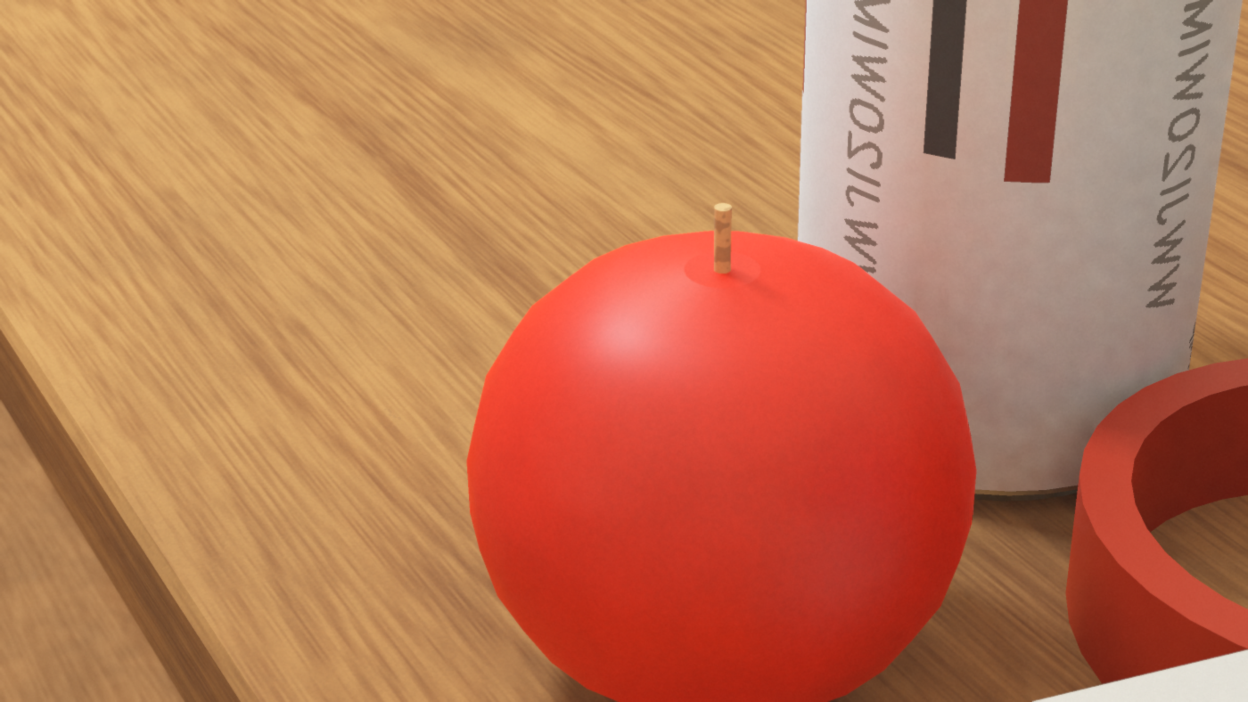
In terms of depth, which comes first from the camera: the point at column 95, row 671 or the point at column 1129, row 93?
The point at column 1129, row 93.

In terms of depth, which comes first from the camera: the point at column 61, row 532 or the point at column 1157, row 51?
The point at column 1157, row 51.

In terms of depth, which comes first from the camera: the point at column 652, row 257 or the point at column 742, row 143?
The point at column 652, row 257.

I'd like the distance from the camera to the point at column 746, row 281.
About 304 millimeters.

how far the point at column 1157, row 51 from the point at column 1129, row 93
About 8 millimeters.

